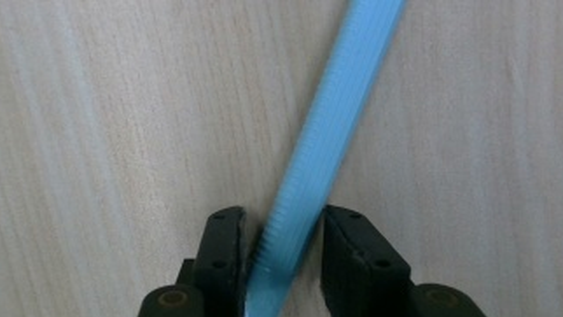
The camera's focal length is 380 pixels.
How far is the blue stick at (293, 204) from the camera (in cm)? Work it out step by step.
Physical size ~ 1.3 cm
Edges: (274, 197), (318, 214)
Size in the image = sqrt((318 - 274)**2 + (214 - 197)**2) = 47 px
Distance = focal length * physical size / size in the image = 380 * 1.3 / 47 = 10.5 cm
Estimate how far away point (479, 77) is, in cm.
9.9
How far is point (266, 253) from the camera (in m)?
0.09
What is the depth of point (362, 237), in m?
0.08
